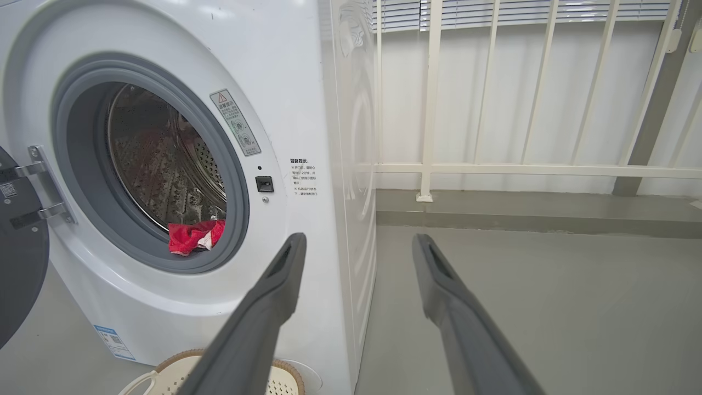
more remote of the spot at (368,242) and the spot at (440,190): The spot at (440,190)
the spot at (410,157) distance from lens: 130.7 cm
the spot at (525,167) observed depth: 116.6 cm
deeper object, the spot at (279,298) vs the spot at (611,138): The spot at (611,138)
the spot at (389,123) z distance from camera: 126.4 cm
